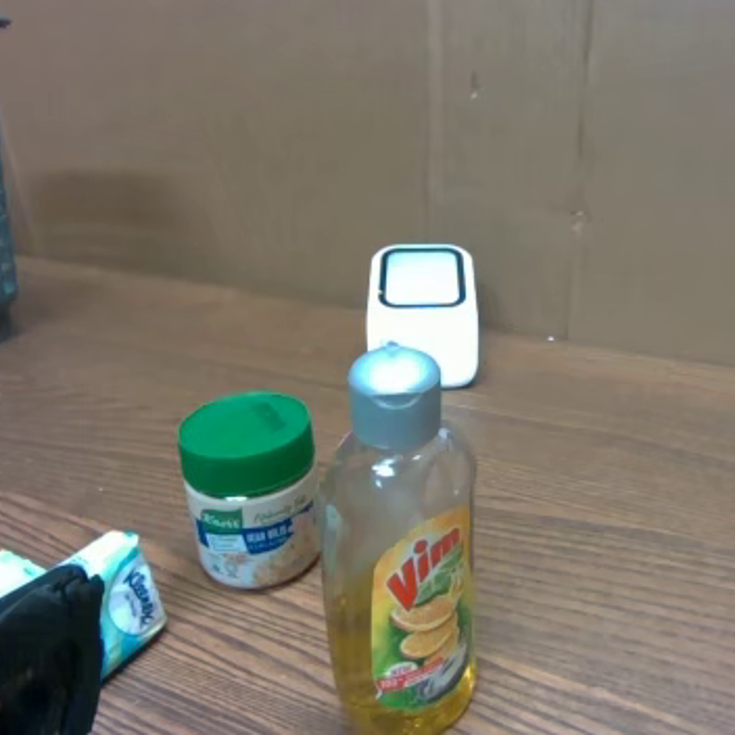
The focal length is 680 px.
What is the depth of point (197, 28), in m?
0.698
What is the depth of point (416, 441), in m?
0.225
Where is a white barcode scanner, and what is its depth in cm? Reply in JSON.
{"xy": [420, 285], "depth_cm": 57.3}
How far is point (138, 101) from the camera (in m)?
0.768
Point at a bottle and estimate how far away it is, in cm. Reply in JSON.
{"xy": [397, 485], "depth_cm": 22.8}
